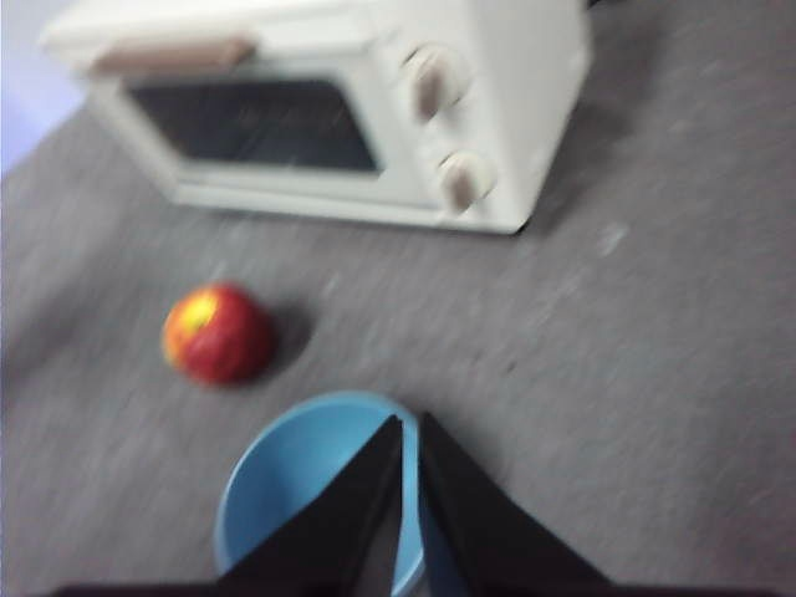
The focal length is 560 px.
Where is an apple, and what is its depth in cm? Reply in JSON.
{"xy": [219, 338], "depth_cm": 37.7}
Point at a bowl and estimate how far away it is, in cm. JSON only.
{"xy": [300, 453], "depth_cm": 33.7}
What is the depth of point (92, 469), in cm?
41.3
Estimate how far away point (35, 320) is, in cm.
54.5
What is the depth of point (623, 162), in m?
0.449
